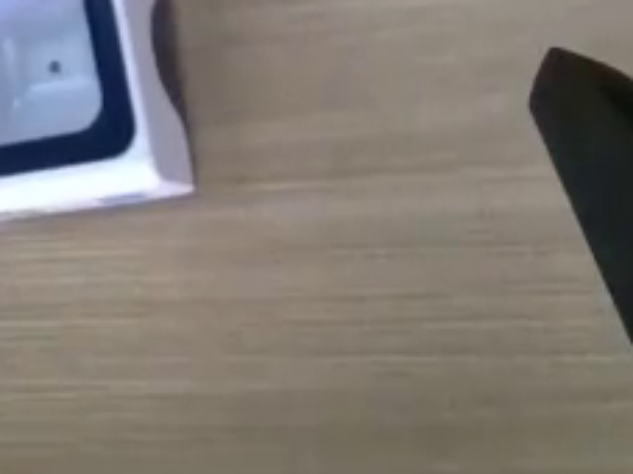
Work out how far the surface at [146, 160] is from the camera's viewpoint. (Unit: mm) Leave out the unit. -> 312
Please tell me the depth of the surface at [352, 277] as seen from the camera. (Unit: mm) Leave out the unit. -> 360
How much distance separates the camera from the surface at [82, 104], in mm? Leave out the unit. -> 309
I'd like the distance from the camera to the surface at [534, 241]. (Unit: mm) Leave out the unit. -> 353
